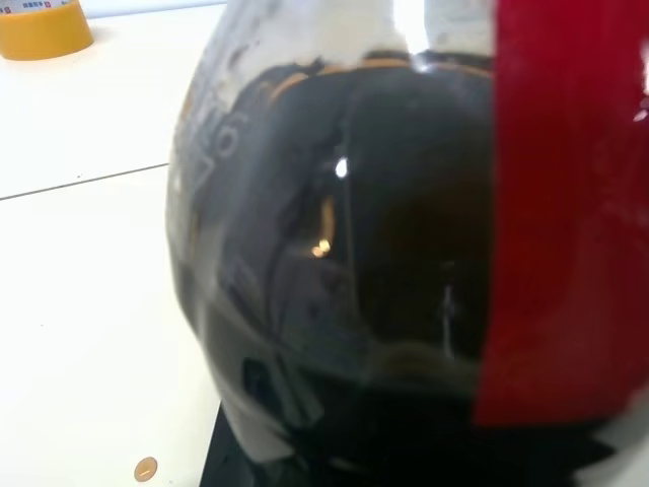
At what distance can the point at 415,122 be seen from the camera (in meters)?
0.141

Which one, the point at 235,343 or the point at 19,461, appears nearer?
the point at 235,343

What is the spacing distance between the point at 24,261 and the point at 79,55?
36.5cm

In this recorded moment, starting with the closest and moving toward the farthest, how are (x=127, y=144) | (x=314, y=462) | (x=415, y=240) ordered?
(x=314, y=462)
(x=415, y=240)
(x=127, y=144)

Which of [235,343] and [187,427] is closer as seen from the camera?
[235,343]

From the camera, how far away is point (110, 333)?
0.175 meters

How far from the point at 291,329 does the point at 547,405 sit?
0.062 metres

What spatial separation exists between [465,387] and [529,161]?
0.079 m

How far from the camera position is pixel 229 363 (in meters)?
0.091

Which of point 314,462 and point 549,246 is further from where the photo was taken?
point 549,246

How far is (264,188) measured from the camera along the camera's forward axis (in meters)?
0.127

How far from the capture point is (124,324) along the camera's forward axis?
179mm

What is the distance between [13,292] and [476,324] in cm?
21.3

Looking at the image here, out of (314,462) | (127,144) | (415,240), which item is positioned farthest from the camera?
(127,144)

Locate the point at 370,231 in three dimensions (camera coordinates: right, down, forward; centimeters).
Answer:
(1.3, -0.4, 11.4)

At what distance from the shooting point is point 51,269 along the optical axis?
206 millimetres

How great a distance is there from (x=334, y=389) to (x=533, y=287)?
0.201 feet

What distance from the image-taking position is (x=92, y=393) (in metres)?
0.155

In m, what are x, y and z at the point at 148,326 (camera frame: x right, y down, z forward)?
(-0.079, 0.036, 0.177)

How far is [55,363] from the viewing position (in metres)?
0.165

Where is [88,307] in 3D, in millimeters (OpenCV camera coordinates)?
(-111, 29, 186)

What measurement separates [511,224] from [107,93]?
0.392 metres

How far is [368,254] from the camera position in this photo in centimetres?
11.0
